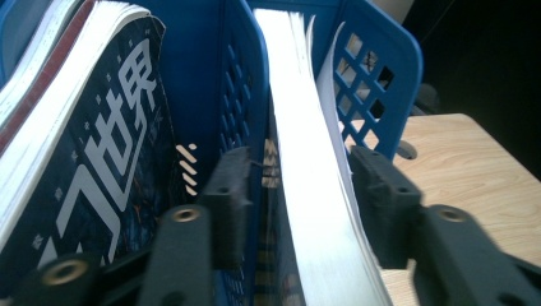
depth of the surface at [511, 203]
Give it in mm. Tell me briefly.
From the lens, the surface at [511, 203] is about 474mm away.

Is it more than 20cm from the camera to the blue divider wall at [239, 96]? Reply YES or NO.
NO

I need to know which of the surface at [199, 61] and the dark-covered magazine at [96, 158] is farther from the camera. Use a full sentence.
Given the surface at [199, 61] and the dark-covered magazine at [96, 158], the farther one from the lens is the surface at [199, 61].

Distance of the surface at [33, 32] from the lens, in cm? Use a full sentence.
Along the camera's viewing axis, the surface at [33, 32] is 10.0cm out.

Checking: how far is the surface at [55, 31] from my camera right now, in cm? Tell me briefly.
Measured from the camera, the surface at [55, 31] is 10.4cm away.

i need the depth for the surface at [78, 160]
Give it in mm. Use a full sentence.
Looking through the camera, the surface at [78, 160] is about 83mm away.

